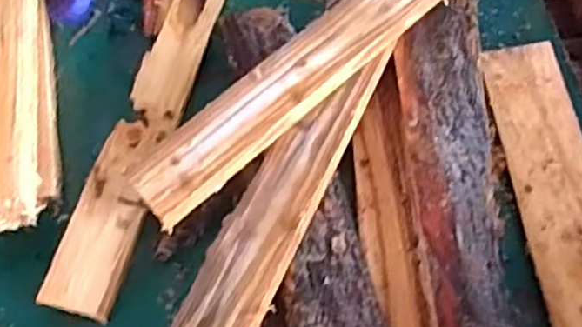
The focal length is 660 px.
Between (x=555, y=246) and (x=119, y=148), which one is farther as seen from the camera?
(x=119, y=148)

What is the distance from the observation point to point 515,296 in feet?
1.775

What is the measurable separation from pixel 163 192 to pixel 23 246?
0.417 feet

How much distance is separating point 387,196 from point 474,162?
80mm

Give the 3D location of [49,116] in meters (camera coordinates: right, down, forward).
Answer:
(-0.219, -0.043, 0.616)

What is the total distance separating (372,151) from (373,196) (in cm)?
4.6

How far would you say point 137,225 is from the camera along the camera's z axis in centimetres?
56.4

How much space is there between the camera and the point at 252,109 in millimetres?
567

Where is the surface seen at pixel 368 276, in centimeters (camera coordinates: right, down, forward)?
(6.2, 8.9, 52.2)

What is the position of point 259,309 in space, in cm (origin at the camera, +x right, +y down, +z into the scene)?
(-2.2, 10.8, 49.5)

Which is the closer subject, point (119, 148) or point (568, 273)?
point (568, 273)

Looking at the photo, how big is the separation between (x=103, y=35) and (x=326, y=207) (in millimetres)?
318

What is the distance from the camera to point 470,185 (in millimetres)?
547

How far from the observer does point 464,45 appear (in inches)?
24.65

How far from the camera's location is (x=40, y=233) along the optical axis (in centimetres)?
56.7

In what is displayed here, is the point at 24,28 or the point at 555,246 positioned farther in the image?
the point at 24,28

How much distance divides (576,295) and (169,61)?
42.3 centimetres

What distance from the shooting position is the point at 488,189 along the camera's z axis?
22.07 inches

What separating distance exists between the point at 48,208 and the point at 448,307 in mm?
342

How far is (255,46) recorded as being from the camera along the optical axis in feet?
2.148

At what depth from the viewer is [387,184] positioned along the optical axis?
1.872 feet
